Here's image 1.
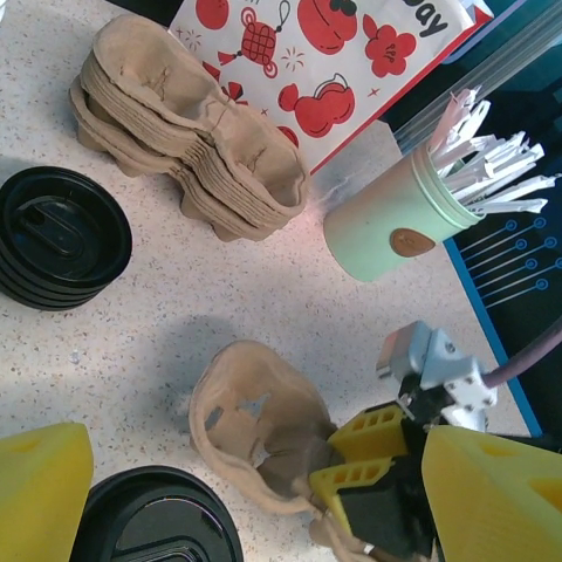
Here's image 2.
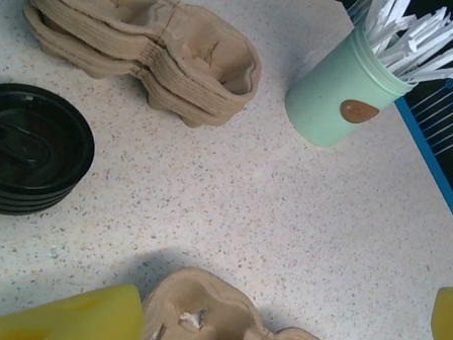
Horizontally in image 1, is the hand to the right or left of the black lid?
Right

